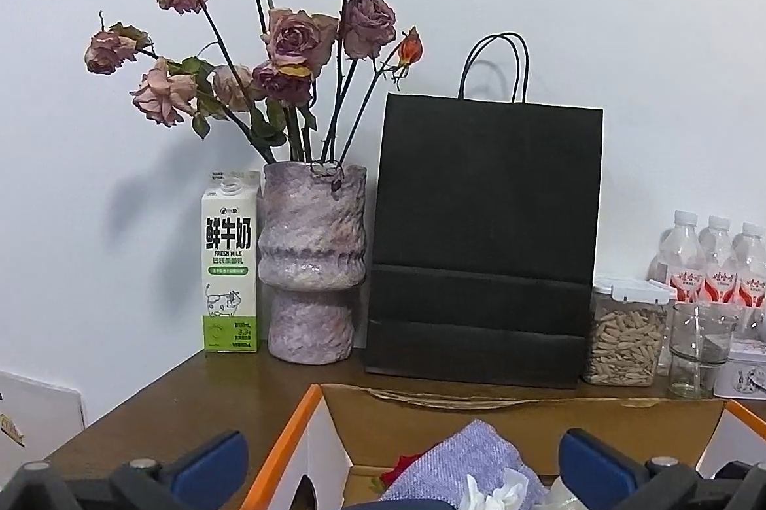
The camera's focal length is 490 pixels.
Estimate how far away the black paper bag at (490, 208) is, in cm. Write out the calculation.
Actual size ~ 25.2 cm
Opposite edges: (377, 200), (597, 216)
Size in pixels = sqrt((597 - 377)**2 + (216 - 200)**2) = 221 px
Distance from the camera = focal length * actual size / size in pixels = 490 * 25.2 / 221 = 55.9 cm
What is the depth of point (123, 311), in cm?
73.6
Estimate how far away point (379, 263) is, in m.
0.562
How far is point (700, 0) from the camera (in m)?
0.531
